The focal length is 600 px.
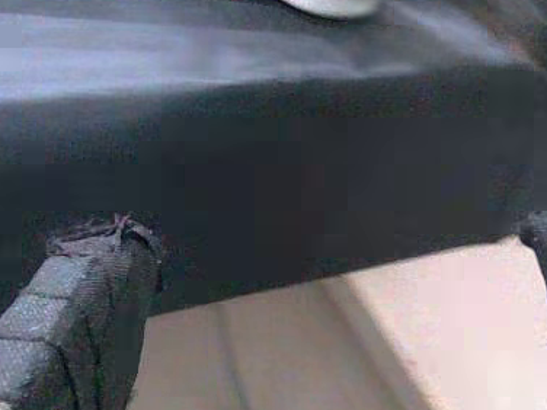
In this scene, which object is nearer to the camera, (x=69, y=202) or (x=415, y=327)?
(x=69, y=202)

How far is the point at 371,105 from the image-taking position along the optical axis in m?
0.228

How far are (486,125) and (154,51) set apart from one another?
0.144 m

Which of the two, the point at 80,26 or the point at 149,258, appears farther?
the point at 80,26

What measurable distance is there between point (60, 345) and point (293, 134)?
6.35 inches

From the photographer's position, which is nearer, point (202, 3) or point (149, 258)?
point (149, 258)

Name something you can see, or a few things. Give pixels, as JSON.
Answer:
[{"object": "hanging cloth", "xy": [201, 117]}]

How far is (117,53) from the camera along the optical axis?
20.9 cm

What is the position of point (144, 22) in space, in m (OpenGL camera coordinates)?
(-0.049, 0.070, -0.226)

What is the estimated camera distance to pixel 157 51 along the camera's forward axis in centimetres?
21.3

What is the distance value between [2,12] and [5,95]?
5.0 cm

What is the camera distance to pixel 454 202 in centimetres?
27.5

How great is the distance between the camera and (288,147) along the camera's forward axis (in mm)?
223

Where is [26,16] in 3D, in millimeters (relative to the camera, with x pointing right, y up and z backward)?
(-90, 69, -217)

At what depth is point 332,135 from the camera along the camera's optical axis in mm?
228

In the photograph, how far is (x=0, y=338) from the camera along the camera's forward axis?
0.227ft

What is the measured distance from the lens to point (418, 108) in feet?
0.775

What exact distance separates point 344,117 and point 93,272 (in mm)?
160
